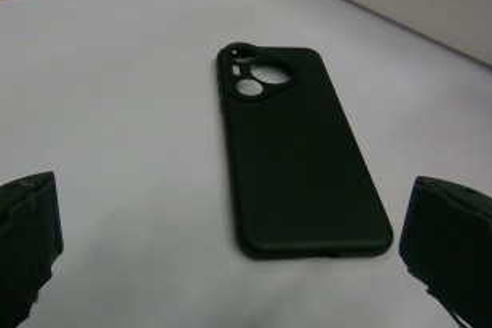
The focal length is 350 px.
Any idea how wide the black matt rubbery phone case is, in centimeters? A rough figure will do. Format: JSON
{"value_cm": 8}
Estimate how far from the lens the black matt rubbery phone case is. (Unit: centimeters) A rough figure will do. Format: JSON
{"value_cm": 17}
